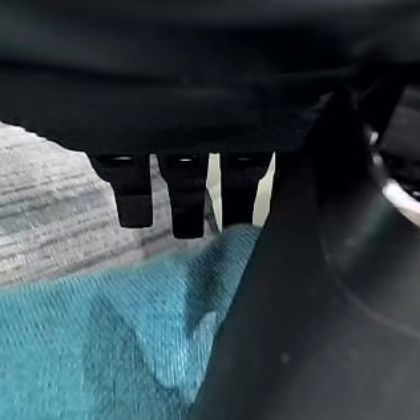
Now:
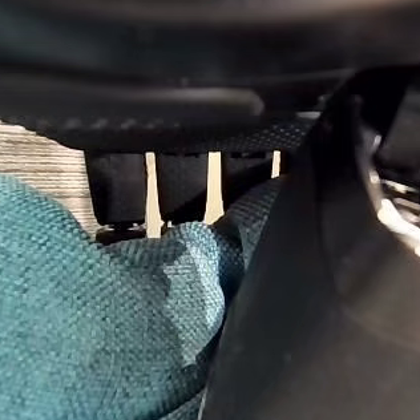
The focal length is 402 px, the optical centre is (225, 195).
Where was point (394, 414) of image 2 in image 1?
moved
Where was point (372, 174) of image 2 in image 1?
moved
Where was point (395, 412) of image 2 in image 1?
moved
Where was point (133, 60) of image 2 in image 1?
on the gripper
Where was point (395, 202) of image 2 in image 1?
moved
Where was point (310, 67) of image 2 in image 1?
on the gripper
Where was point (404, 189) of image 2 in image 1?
moved
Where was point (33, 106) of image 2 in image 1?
on the gripper
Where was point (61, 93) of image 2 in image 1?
on the gripper
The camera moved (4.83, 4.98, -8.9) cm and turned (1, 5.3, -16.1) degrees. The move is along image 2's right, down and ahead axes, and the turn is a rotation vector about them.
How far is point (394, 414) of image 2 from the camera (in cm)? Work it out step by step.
Match in image 1: it moved, so can't triangulate
Depth ~ 6.8 cm
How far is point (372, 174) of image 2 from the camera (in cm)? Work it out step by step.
Match in image 1: it moved, so can't triangulate
Depth ~ 6.2 cm
